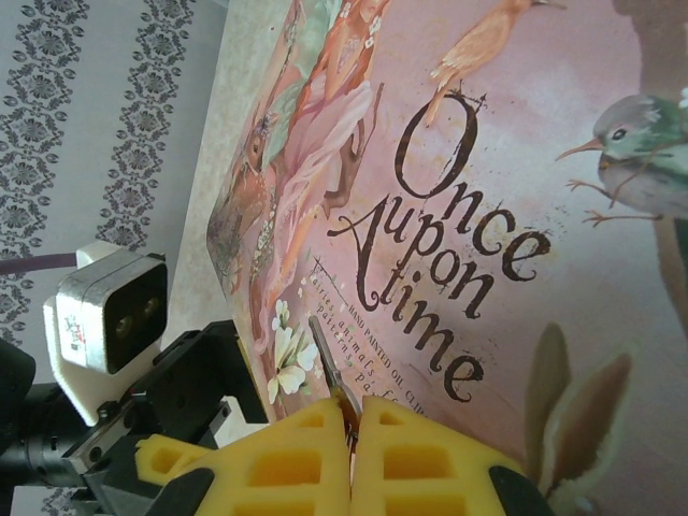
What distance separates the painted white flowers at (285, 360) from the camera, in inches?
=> 6.0 inches
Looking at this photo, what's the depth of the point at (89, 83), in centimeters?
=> 59.8 centimeters
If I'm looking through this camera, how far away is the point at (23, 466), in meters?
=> 0.208 meters
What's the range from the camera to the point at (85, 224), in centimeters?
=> 61.6 centimeters
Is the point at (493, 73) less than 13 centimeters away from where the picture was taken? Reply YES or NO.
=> YES
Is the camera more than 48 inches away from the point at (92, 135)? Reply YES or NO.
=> NO
